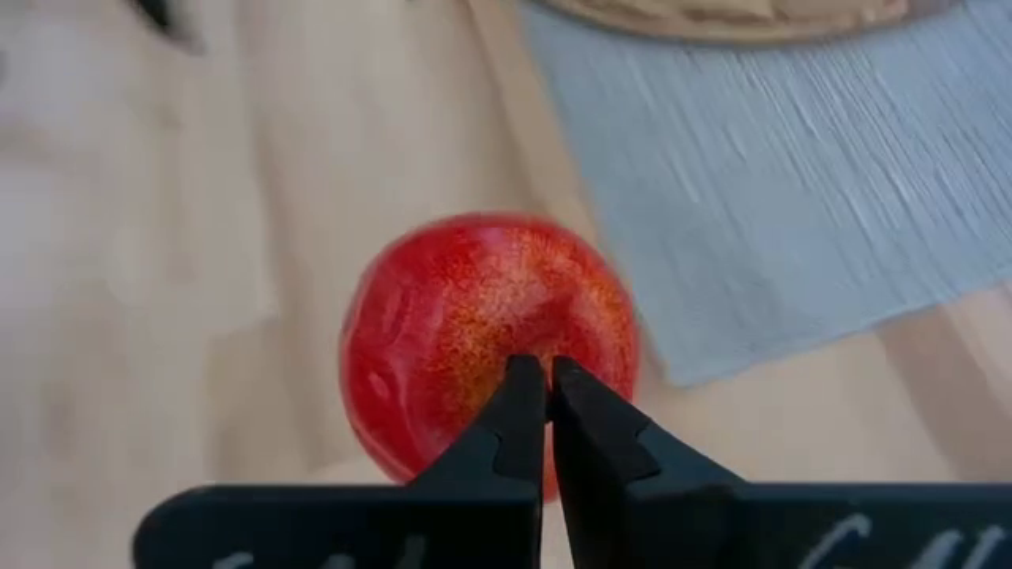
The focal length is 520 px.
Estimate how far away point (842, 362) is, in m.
0.20
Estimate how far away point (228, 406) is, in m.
0.25
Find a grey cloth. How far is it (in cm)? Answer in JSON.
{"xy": [796, 168], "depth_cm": 22.6}
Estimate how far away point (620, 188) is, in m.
0.24
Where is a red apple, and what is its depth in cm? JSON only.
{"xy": [490, 286], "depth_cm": 11.5}
